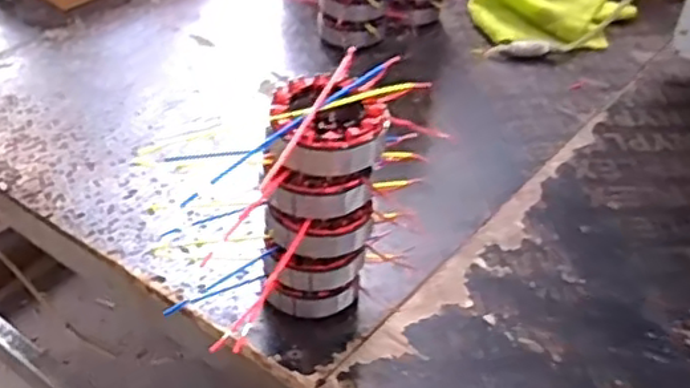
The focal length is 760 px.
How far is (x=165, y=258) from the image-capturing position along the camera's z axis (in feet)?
2.29

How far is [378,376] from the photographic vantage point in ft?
1.97

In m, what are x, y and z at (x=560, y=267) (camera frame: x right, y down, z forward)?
(0.200, 0.071, 0.714)

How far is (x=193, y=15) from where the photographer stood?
3.547ft

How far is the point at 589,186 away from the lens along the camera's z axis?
2.665ft

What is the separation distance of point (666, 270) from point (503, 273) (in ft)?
0.52

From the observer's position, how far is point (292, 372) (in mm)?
597

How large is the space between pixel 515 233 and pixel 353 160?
0.27 m

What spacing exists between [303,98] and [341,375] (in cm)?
21.9

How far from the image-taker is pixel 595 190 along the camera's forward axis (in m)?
0.81

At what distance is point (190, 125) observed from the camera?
2.900 ft

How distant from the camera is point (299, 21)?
3.641ft

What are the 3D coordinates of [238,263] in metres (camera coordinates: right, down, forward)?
(-0.100, 0.066, 0.695)

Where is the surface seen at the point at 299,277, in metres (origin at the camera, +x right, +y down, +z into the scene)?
(-0.038, 0.069, 0.608)

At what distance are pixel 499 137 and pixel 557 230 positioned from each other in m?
0.17

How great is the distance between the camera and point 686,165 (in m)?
0.84

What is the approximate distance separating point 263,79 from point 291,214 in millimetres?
427
